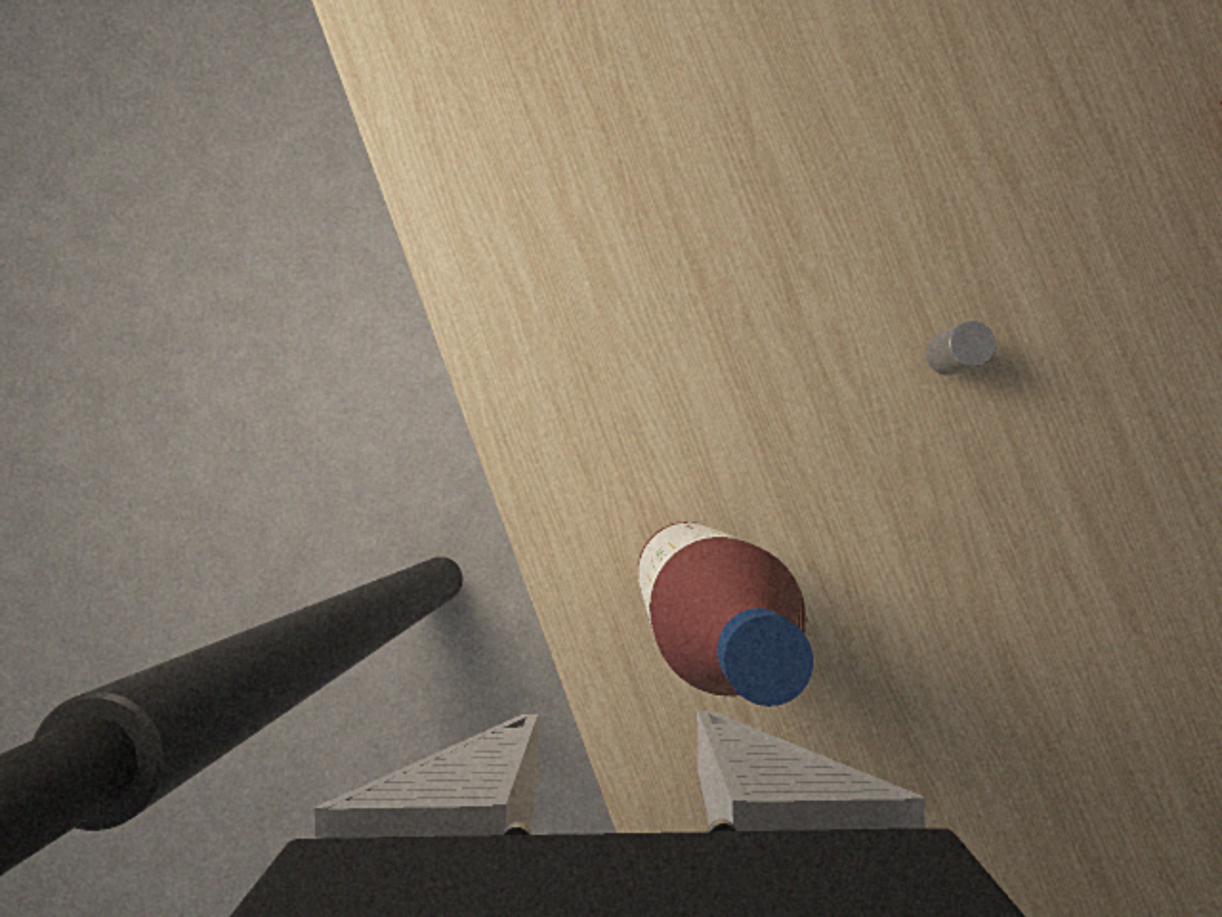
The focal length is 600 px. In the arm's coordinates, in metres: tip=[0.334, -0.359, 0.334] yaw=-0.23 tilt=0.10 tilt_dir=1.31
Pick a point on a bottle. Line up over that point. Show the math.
Bottle: at (711, 600)
Spot straight below the gripper: (613, 578)
Offset right in the image ≈ 0.038 m
Offset up in the image ≈ 0.018 m, ignoring height (the point only appears below the landing spot because of the viewpoint)
Image right, in the arm's axes = (cos(yaw), sin(yaw)) = (cos(-0.23), sin(-0.23)) = (0.974, -0.228)
Image up, in the arm's axes = (-sin(yaw), cos(yaw)) = (0.228, 0.974)
Move = offset right * image right + offset up * image up = 0.038 * (0.974, -0.228) + 0.018 * (0.228, 0.974) = (0.041, 0.009) m
Target = tip + move = (0.334, -0.359) + (0.041, 0.009) = (0.375, -0.350) m
Distance to move = sqrt(0.041^2 + 0.009^2) = 0.042 m
Lined up to begin with (within 0.02 m)? 0.042 >= 0.02, so no
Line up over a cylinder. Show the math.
Cylinder: at (961, 348)
Spot straight below the gripper: (613, 578)
Offset right in the image ≈ 0.231 m
Offset up in the image ≈ 0.152 m
Image right, in the arm's axes = (cos(yaw), sin(yaw)) = (cos(-0.23), sin(-0.23)) = (0.974, -0.228)
Image up, in the arm's axes = (-sin(yaw), cos(yaw)) = (0.228, 0.974)
Move = offset right * image right + offset up * image up = 0.231 * (0.974, -0.228) + 0.152 * (0.228, 0.974) = (0.260, 0.095) m
Target = tip + move = (0.334, -0.359) + (0.260, 0.095) = (0.594, -0.264) m
Distance to move = sqrt(0.260^2 + 0.095^2) = 0.277 m
Lined up to begin with (within 0.02 m)? 0.277 >= 0.02, so no
